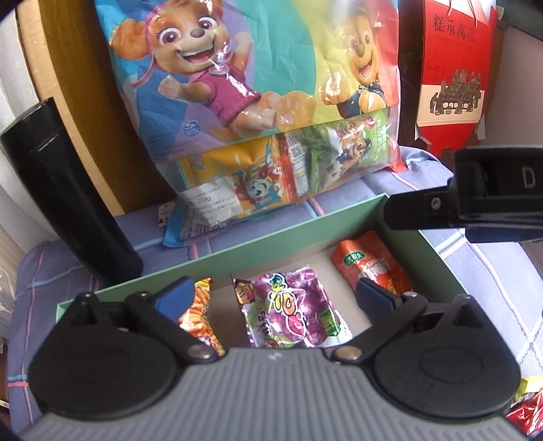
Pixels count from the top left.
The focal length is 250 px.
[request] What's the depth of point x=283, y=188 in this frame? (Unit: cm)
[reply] 29.6 centimetres
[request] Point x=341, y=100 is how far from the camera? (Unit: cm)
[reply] 24.5 centimetres
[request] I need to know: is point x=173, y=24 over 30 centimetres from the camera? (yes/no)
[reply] no
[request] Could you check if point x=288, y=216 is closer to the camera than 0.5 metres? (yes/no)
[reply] yes
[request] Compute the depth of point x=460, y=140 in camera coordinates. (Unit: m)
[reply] 0.656 metres
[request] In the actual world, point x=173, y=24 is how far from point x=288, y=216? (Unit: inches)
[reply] 10.2 inches
